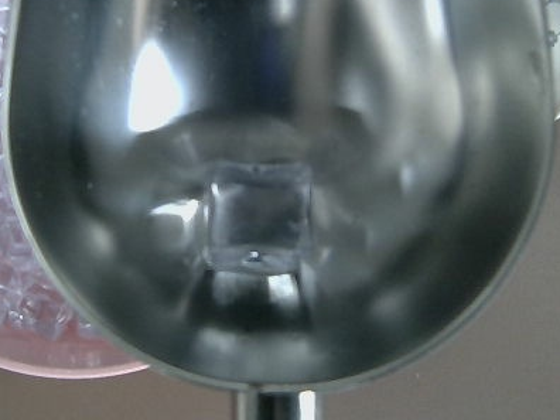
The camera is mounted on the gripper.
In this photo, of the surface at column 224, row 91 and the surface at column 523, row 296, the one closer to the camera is the surface at column 224, row 91.
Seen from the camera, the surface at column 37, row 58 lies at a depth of 11.5 cm.
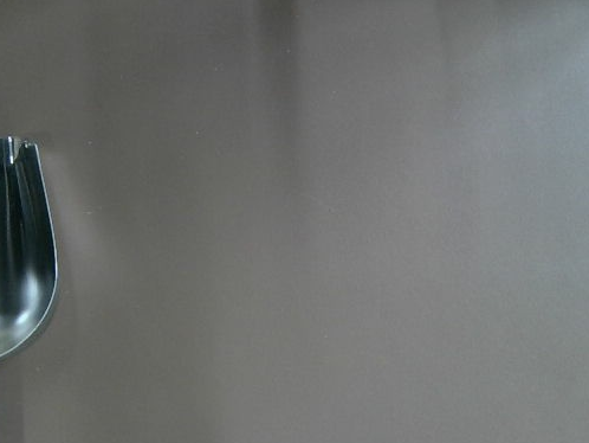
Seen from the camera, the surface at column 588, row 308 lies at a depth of 37.0 cm.
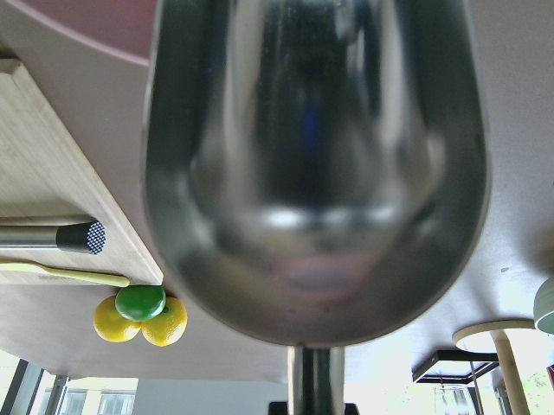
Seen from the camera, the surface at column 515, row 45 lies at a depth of 24.2 cm.
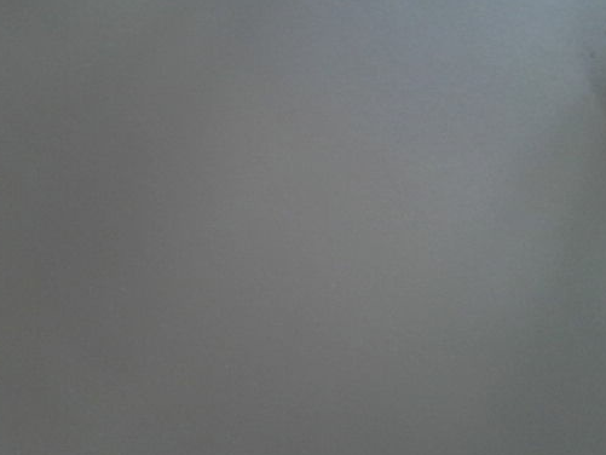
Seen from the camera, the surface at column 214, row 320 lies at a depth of 30.2 cm.
